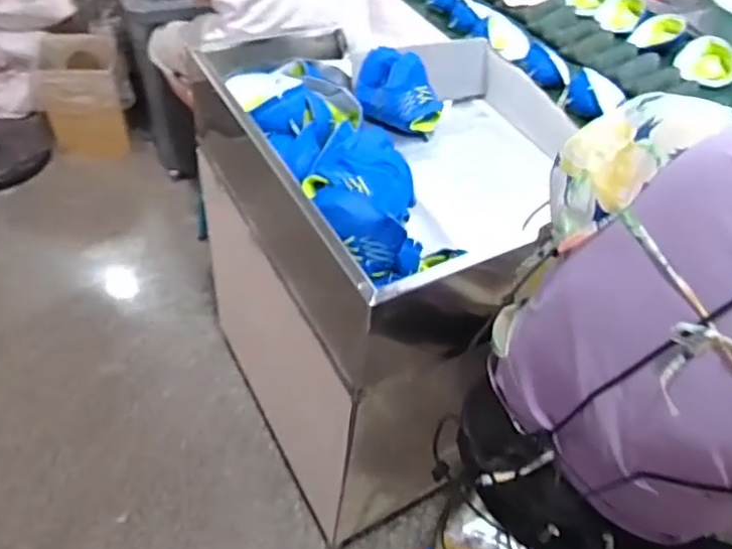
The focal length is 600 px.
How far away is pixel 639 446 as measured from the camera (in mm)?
613

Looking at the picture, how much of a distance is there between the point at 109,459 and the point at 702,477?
1362mm

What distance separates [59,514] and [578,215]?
4.458ft

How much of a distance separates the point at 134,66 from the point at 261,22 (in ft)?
3.83

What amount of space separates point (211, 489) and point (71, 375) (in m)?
0.53

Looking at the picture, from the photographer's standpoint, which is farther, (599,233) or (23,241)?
(23,241)

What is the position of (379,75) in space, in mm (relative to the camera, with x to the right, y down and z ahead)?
(29, -437, 1307)

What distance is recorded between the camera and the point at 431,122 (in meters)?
1.32

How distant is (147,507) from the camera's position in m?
1.43

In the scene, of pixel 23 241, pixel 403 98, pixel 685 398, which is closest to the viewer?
pixel 685 398

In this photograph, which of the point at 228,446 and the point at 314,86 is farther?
the point at 228,446

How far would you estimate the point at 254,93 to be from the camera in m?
1.11

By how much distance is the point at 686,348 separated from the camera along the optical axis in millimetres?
539

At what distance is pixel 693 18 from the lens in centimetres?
208.7

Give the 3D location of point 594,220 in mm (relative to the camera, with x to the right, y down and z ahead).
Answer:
(236, -56, 616)

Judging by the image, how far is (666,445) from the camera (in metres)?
0.58

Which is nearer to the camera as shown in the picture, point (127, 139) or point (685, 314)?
point (685, 314)

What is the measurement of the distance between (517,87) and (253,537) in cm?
122.5

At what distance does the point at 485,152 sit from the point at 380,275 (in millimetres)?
760

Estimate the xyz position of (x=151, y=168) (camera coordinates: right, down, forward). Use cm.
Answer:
(-80.4, -39.7, 224.0)

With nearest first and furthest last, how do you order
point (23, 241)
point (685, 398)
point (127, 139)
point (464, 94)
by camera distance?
point (685, 398) < point (464, 94) < point (23, 241) < point (127, 139)

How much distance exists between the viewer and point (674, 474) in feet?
1.98

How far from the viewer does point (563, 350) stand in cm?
66.7
